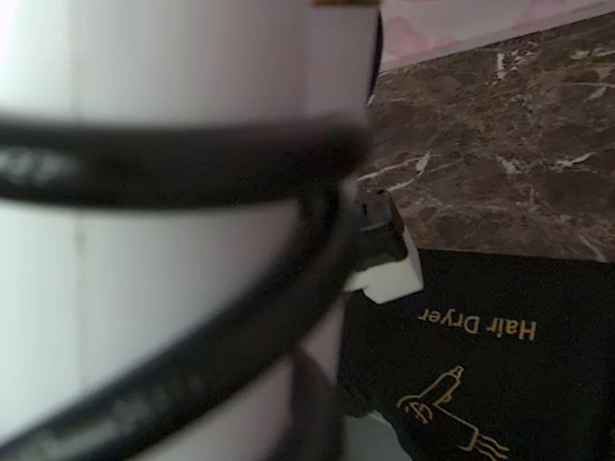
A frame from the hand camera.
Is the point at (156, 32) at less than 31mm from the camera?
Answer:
No
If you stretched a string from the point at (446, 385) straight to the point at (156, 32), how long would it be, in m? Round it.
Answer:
0.49m
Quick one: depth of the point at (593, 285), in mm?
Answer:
505mm
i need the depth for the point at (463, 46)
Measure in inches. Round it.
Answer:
29in
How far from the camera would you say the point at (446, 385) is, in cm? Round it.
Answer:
51cm
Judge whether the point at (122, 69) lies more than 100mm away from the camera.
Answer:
No
